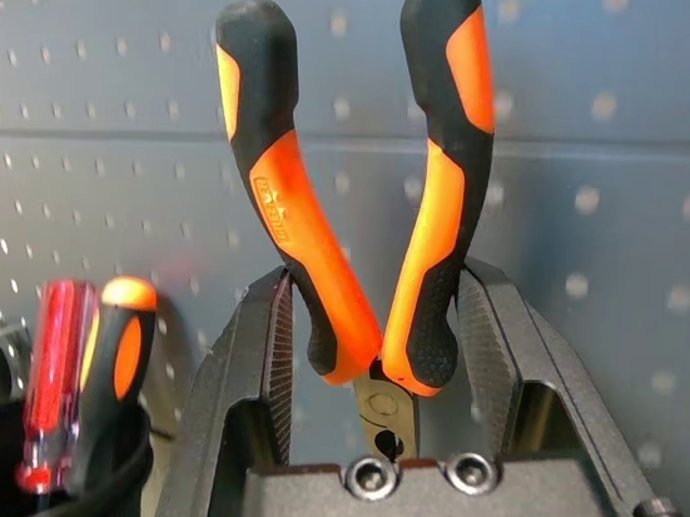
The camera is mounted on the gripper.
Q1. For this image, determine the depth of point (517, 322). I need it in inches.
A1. 3.7 in.

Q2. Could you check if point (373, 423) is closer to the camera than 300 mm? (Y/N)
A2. Y.

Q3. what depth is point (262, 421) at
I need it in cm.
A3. 8.4 cm.

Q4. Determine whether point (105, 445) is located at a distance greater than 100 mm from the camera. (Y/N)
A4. Y.

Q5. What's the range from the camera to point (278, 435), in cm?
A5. 8.8 cm.

